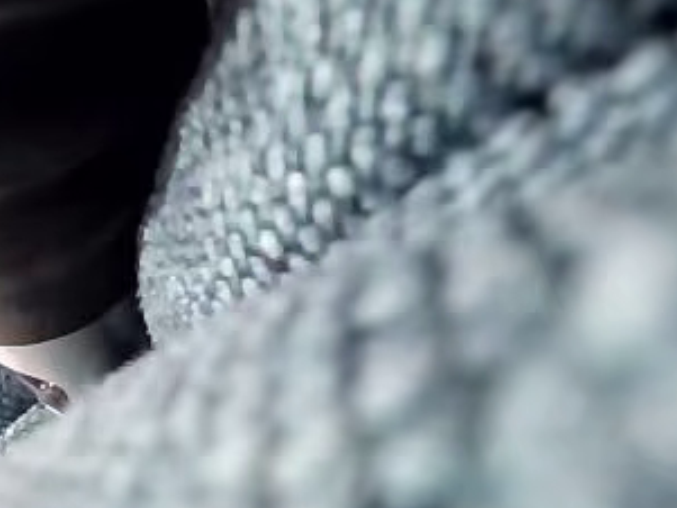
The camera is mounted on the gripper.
Given the point at column 590, row 73 and the point at column 579, row 383, the farther one from the lens is the point at column 590, row 73.
Along the camera's viewing axis, the point at column 129, row 394 is 6.3 centimetres out.
The point at column 129, row 394 lies at a distance from the point at column 590, row 73 of about 5.3 centimetres.
The distance from the camera to the point at column 212, row 345 is 6.0 centimetres.
The z-distance from the camera to the point at column 167, row 468 is 5.9 centimetres.
Measured from the camera, the point at column 468, row 207 is 6.8 centimetres away.
